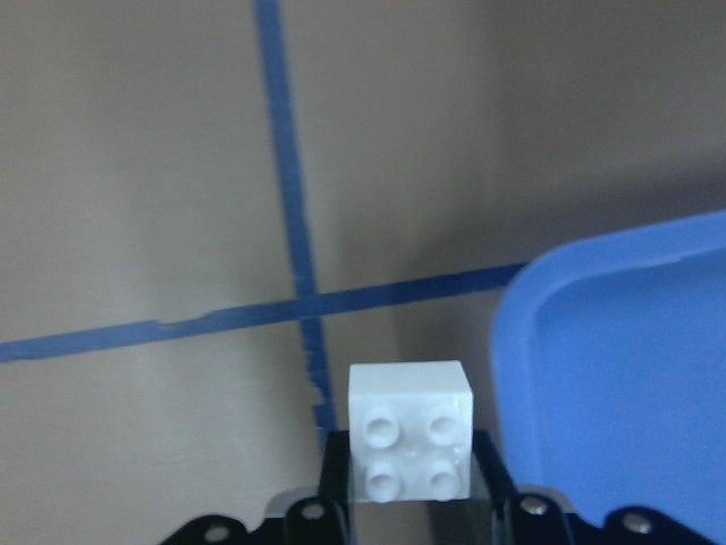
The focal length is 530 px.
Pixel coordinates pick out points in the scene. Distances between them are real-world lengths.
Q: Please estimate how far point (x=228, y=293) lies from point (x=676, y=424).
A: approx. 20.4 cm
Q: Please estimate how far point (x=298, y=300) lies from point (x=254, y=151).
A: approx. 6.2 cm
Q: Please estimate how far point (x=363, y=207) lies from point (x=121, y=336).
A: approx. 11.6 cm
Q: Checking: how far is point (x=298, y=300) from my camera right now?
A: approx. 21.9 cm
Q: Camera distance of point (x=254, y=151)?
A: approx. 20.4 cm
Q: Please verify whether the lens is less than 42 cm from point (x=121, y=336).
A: yep
